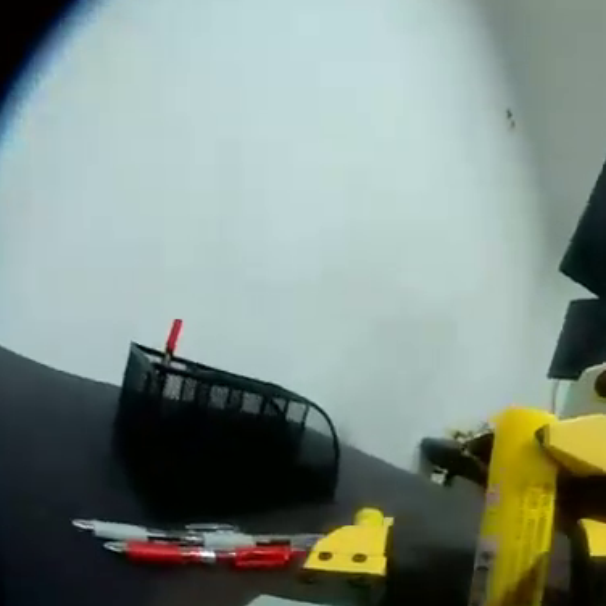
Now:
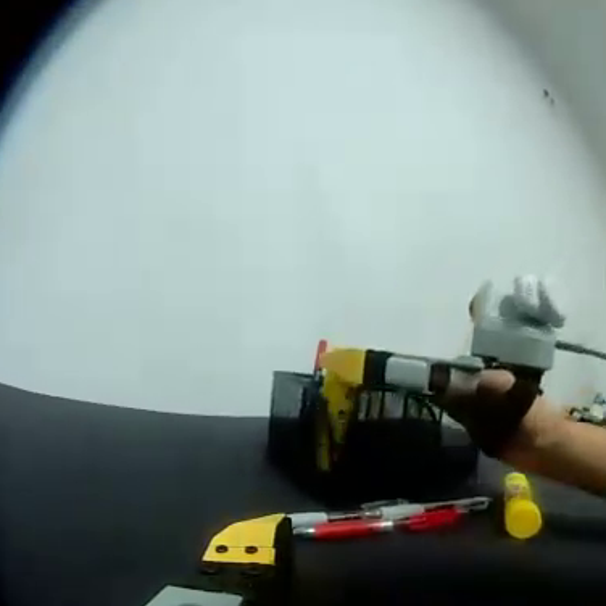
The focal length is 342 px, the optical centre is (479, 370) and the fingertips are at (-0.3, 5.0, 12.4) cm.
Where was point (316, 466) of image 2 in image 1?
[150, 461]
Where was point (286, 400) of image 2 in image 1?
[136, 375]
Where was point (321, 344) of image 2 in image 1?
[176, 324]
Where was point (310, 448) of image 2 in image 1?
[148, 436]
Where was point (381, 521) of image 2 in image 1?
[201, 550]
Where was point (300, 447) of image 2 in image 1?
[139, 431]
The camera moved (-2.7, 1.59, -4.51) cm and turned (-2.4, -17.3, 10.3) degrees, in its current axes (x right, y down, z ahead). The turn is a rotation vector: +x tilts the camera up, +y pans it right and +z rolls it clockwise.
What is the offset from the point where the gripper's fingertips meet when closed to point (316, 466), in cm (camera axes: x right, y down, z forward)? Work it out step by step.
Match in image 1: (150, 461)
Lens distortion: too large to triangulate
Depth by eye ≈ 27.5 cm
Right of the camera ≈ -14.7 cm
Down from the camera ≈ 8.7 cm
From the fingertips = (right, down, depth) - fingertips = (-14.7, 8.7, 27.5) - (-0.3, 5.0, 12.4) = (-14.4, 3.7, 15.1) cm
Between the fingers? no
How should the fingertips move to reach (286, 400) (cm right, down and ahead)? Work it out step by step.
Match in image 1: (136, 375)
Lens distortion: too large to triangulate
Depth by eye ≈ 29.6 cm
Right of the camera ≈ -19.0 cm
Down from the camera ≈ 3.0 cm
From the fingertips = (right, down, depth) - fingertips = (-19.0, 3.0, 29.6) - (-0.3, 5.0, 12.4) = (-18.7, -2.0, 17.2) cm
Between the fingers? no
